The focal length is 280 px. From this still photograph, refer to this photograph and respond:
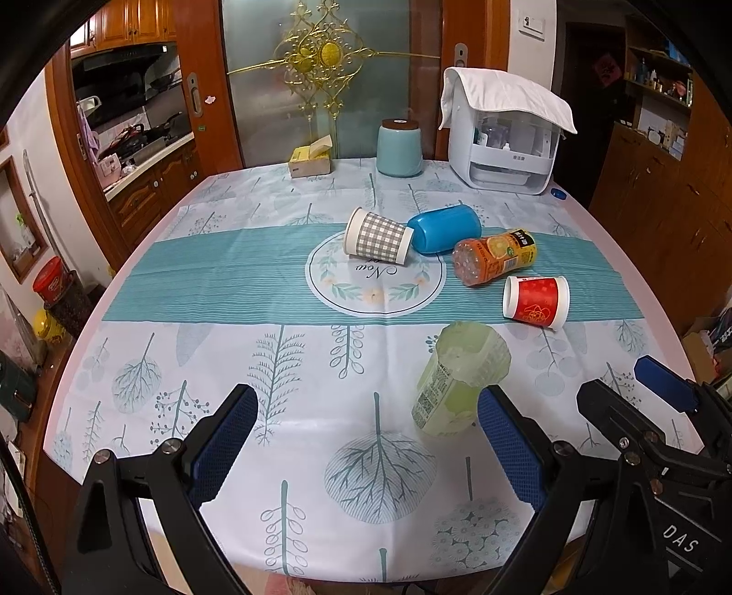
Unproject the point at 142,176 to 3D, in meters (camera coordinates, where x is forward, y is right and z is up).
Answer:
(1.065, -1.237, 0.748)

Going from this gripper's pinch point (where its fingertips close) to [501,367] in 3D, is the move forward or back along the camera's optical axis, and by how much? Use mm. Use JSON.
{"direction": "forward", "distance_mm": 42}

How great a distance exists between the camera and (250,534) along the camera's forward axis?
0.176 meters

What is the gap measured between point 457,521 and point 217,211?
687 millimetres

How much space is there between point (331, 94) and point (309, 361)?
72.2cm

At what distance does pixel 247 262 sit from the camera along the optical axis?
16.37 inches

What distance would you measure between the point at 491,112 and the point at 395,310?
46.3 centimetres

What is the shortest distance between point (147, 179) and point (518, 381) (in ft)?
6.003

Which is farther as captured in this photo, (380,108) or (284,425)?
(380,108)

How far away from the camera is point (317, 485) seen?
0.699ft

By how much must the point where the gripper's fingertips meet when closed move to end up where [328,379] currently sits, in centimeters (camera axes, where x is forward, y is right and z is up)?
(15.5, -3.7, -3.7)

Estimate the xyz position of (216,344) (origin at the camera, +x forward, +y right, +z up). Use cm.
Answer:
(31.4, -18.3, -4.2)

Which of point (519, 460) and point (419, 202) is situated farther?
point (419, 202)

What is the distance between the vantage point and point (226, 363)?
297mm

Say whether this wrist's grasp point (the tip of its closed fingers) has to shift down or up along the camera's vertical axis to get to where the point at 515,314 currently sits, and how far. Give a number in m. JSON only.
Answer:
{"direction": "up", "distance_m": 0.031}

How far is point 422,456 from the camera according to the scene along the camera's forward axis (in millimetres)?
229

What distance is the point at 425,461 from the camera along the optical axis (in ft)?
0.740

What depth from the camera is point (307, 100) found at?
621 millimetres

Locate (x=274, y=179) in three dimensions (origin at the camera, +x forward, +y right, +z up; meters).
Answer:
(0.644, -0.230, 0.339)

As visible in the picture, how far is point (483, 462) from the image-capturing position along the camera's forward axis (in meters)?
0.220

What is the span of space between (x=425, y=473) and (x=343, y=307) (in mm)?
215

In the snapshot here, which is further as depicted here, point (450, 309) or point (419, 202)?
point (419, 202)

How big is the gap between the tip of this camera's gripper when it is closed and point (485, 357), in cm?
9.6

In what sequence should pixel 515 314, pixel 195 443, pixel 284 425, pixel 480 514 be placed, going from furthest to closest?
pixel 515 314 → pixel 284 425 → pixel 480 514 → pixel 195 443

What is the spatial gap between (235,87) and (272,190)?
1.272 ft

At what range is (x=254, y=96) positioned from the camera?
587 mm

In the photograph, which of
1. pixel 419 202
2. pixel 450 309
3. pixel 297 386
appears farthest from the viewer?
pixel 419 202
